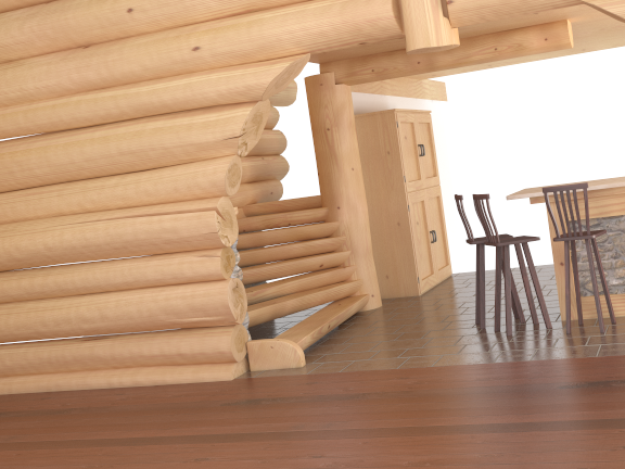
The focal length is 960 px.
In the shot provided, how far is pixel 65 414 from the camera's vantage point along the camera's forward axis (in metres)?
8.22

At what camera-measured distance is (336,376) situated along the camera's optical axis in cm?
818

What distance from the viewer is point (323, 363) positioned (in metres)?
8.81

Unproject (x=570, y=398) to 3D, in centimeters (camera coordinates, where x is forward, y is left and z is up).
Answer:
(641, -171, -109)

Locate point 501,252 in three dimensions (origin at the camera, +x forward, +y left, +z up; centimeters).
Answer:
(908, -179, -17)

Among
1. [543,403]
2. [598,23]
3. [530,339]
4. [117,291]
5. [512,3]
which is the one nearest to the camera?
[543,403]

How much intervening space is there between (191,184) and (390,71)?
3601mm

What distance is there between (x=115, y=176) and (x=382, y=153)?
4219 mm

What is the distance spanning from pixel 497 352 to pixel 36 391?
4.41 meters

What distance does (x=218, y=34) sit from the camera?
837cm

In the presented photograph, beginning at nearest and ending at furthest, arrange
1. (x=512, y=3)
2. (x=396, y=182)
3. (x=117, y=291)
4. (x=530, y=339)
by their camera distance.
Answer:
(x=512, y=3), (x=530, y=339), (x=117, y=291), (x=396, y=182)

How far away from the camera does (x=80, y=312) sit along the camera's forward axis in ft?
30.1

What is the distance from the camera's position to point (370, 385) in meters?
7.64

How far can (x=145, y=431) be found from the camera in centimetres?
721

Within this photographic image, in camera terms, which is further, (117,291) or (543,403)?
(117,291)

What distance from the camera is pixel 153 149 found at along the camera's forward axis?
346 inches

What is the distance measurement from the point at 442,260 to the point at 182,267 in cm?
576

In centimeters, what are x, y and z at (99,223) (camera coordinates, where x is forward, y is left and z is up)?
(895, 197, 11)

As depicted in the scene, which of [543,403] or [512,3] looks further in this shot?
[512,3]

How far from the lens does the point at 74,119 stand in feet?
29.8

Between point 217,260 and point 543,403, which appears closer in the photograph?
point 543,403

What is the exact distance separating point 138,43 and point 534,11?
3.54m

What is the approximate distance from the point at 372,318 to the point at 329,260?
3.08ft
